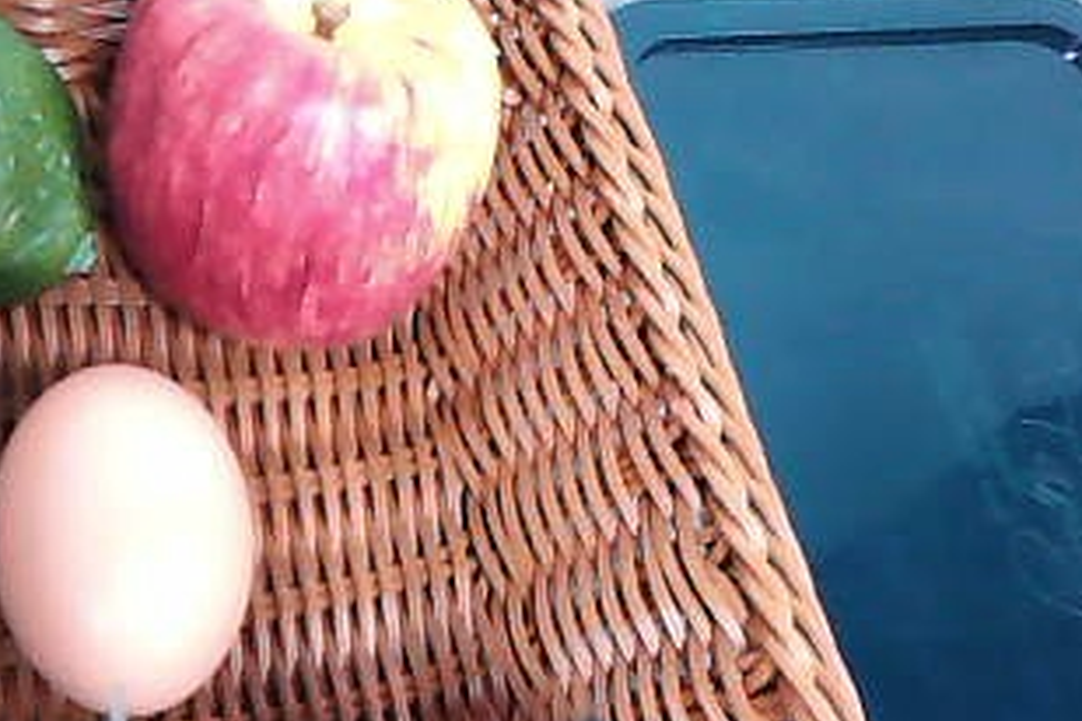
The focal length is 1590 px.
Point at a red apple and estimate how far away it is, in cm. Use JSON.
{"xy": [302, 124], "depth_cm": 26.1}
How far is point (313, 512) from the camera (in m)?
0.31
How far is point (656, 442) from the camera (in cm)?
28.3
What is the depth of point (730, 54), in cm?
40.2
